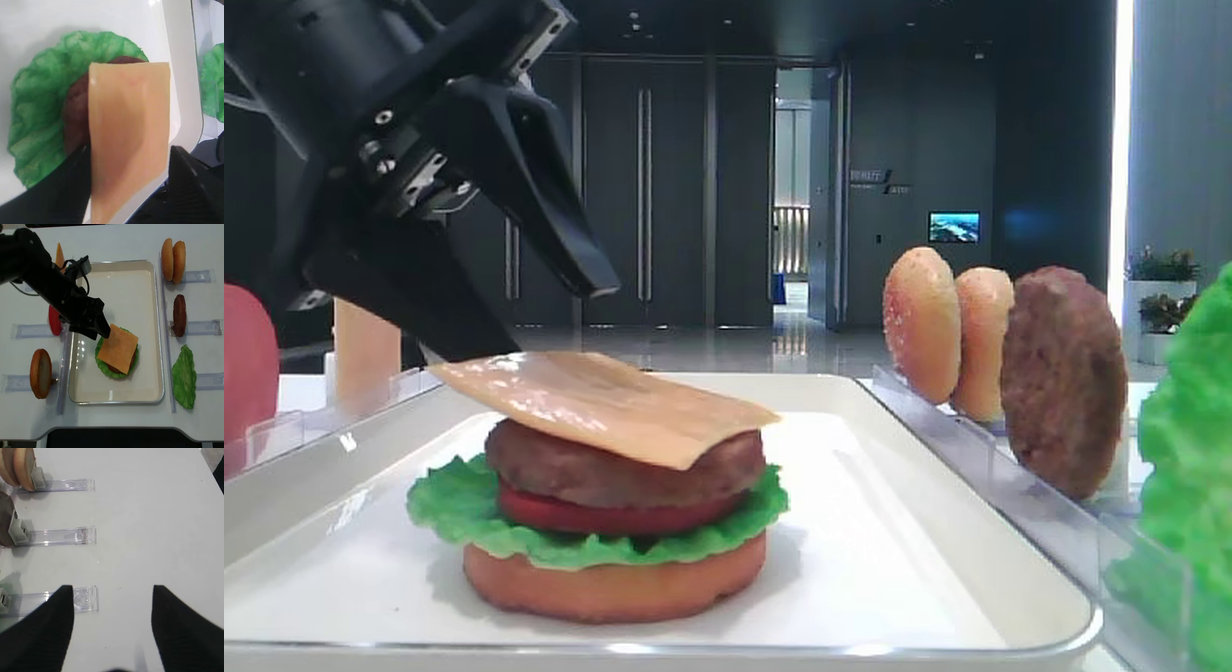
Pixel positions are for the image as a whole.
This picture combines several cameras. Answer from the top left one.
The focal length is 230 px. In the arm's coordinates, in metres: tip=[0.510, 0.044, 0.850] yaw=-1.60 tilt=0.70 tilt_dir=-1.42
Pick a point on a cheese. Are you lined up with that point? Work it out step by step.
Cheese: at (129, 116)
Where the gripper would land if it went straight down: (120, 147)
Gap right in the picture ≈ 0.009 m
Gap up in the picture ≈ 0.016 m
Picture right, in the arm's axes = (cos(yaw), sin(yaw)) = (cos(-1.60), sin(-1.60)) = (-0.029, -1.000)
Picture up, in the arm's axes = (-sin(yaw), cos(yaw)) = (1.000, -0.029)
Move = gap right · picture right + gap up · picture up = 0.009 · (-0.029, -1.000) + 0.016 · (1.000, -0.029) = (0.016, -0.009) m
New position = tip + move = (0.510, 0.044) + (0.016, -0.009) = (0.526, 0.035) m
Length of the move = √(0.016² + (-0.009)²) = 0.018 m
Lined up (within 0.02 m)? 0.018 < 0.02, so yes
